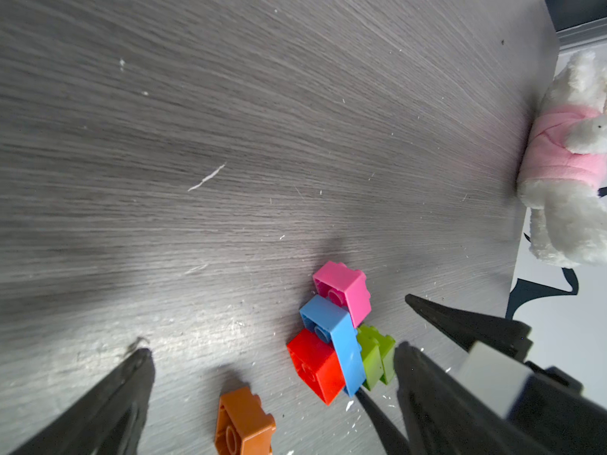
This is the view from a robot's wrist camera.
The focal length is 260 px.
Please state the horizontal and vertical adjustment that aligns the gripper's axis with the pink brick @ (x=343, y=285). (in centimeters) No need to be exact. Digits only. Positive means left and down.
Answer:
(-5, 2)
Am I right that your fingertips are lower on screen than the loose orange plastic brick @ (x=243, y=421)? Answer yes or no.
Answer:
No
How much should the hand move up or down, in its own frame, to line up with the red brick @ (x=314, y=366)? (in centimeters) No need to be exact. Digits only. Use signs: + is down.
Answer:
6
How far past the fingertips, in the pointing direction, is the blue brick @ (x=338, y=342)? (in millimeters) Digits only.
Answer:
49
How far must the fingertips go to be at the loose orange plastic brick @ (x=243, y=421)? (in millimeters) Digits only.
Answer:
71
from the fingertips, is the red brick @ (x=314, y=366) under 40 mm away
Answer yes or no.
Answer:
No
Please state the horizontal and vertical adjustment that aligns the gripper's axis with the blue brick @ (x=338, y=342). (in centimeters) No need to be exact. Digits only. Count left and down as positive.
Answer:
(-4, 5)
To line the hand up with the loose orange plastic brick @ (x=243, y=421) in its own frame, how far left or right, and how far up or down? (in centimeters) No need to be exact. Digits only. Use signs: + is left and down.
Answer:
(1, 7)
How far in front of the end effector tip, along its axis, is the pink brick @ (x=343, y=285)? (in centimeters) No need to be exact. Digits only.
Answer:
7
